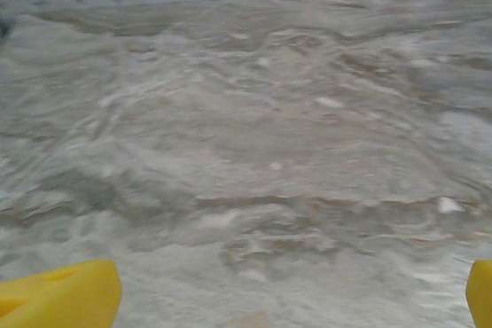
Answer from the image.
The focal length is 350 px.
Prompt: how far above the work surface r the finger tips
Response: I'd estimate 0.213 m.

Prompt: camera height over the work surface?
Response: It's 0.308 m up.

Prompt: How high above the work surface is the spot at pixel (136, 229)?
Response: Its height is 0.000 m.

